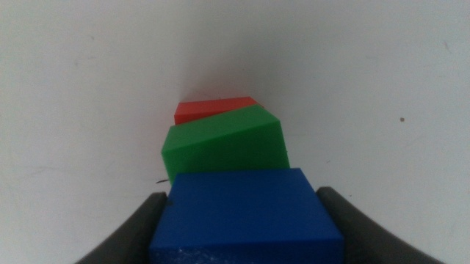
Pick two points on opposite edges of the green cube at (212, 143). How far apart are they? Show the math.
Real size ≈ 4.8 cm
Edge pixels: (162, 150), (282, 135)
Size in the image = sqrt((282 - 162)^2 + (150 - 135)^2) = 121 px
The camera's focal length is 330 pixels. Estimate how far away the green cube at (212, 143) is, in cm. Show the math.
Depth = focal length * real size / size in the image = 330 * 4.8 / 121 = 13.1 cm
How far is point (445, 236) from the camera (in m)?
0.264
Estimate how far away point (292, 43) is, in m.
0.220
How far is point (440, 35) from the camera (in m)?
0.230
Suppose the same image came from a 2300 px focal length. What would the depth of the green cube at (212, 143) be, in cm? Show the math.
Depth = focal length * real size / size in the image = 2300 * 4.8 / 121 = 91.2 cm
